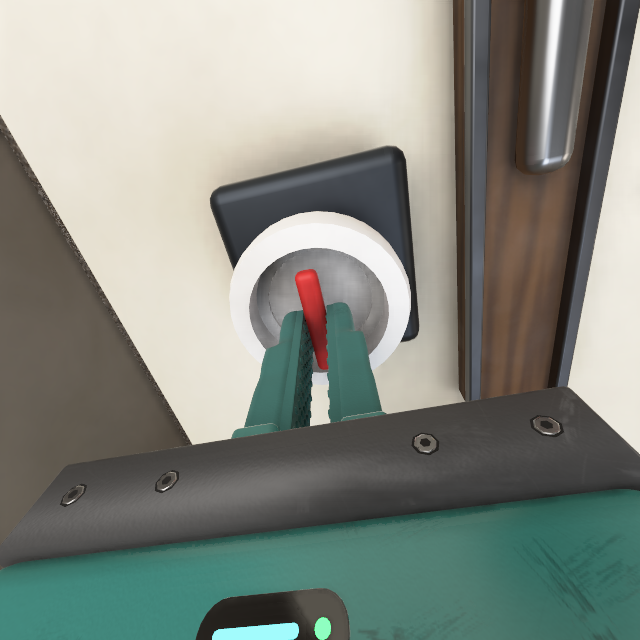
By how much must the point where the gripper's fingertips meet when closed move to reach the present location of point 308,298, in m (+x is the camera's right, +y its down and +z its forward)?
(-0.005, -0.012, -0.017)

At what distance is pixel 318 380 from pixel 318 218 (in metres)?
0.086

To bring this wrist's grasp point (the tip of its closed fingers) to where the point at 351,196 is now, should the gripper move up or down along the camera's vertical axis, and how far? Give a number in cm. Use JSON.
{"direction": "up", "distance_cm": 7.3}

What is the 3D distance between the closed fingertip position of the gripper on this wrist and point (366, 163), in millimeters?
94

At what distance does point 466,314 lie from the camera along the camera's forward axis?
9.57 inches

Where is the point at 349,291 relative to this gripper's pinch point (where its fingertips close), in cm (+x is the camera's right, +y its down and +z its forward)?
(1.6, -1.7, 1.3)

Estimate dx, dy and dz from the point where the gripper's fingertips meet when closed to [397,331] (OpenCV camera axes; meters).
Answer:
(0.039, 0.003, 0.002)

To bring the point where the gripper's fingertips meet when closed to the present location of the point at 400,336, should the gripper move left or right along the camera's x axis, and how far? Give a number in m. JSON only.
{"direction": "right", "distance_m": 0.041}

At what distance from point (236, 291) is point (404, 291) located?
0.079 metres

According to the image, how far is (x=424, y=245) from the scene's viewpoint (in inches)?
9.52

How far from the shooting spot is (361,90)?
19.8 cm

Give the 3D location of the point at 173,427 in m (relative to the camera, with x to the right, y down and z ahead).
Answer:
(-0.659, 0.484, 1.399)

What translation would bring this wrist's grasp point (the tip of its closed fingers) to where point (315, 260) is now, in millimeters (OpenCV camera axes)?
(-2, -33, 6)

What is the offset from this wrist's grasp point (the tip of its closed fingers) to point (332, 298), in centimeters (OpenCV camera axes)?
(0.7, -1.4, 1.6)

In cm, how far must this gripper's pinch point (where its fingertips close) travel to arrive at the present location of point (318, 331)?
0.9

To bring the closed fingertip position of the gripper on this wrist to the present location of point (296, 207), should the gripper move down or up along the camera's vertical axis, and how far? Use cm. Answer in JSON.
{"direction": "up", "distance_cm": 6.8}

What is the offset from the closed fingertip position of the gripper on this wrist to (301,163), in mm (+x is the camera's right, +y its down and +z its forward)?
(-13, -112, 66)

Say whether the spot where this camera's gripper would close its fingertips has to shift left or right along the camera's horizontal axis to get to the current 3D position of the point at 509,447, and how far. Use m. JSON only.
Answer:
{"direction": "right", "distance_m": 0.032}

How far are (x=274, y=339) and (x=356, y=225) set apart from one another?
0.254 ft

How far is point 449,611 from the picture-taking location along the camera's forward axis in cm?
3.6
